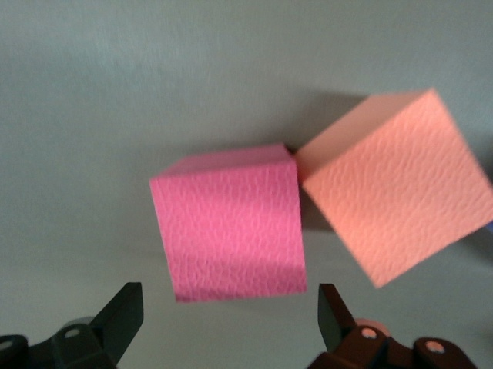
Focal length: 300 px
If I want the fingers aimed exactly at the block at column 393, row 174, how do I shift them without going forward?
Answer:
2.6 inches right / 2.8 inches up
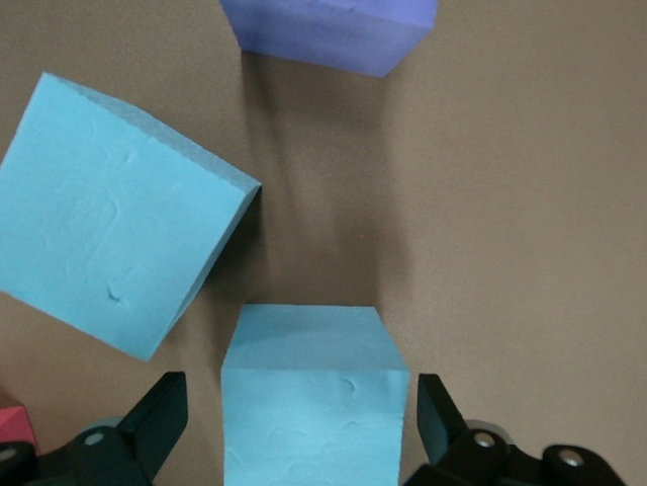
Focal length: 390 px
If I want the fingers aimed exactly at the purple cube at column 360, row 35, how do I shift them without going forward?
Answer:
0.8 inches right / 5.2 inches up
